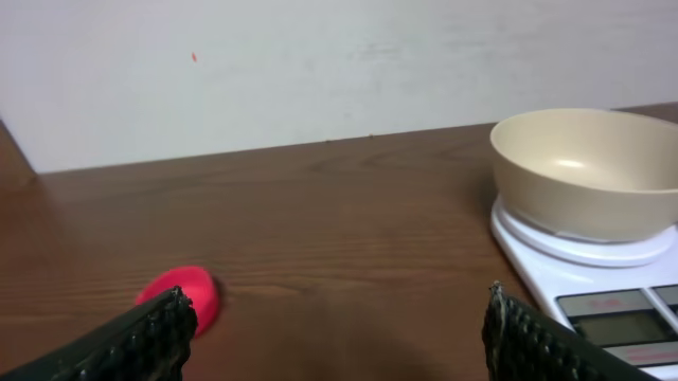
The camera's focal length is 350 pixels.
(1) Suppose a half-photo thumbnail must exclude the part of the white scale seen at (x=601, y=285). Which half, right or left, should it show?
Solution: Left.
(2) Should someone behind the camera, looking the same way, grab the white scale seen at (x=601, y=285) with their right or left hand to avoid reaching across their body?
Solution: Right.
